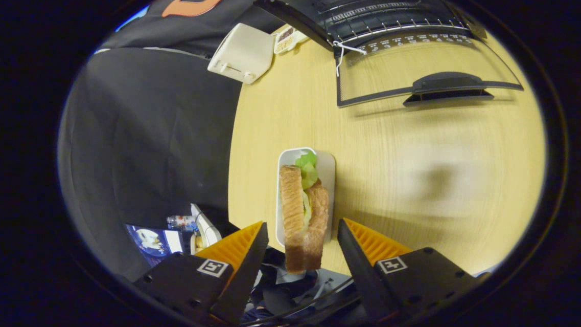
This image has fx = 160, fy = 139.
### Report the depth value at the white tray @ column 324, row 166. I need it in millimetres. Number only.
196

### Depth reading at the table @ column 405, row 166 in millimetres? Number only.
153

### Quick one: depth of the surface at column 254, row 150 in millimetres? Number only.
369

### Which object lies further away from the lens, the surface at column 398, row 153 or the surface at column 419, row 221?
surface at column 398, row 153

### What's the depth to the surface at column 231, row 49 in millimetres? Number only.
287

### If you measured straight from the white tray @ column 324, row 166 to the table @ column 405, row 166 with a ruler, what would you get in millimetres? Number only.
98

